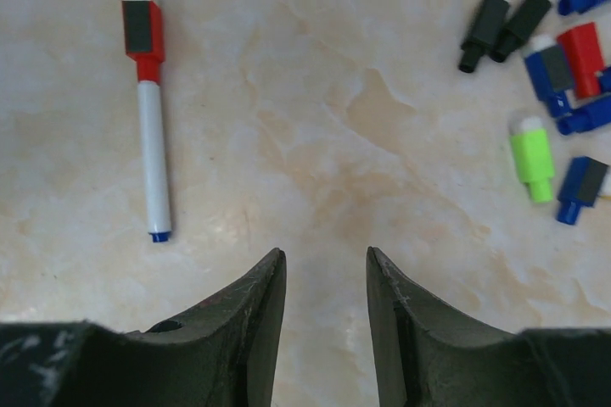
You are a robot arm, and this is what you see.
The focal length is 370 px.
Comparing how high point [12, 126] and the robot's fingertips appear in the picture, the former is higher.
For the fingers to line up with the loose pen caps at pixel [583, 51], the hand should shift 0.12m right.
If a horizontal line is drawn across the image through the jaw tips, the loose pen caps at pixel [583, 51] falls above it.
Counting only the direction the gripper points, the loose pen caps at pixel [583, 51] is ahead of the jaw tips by 0.09m.
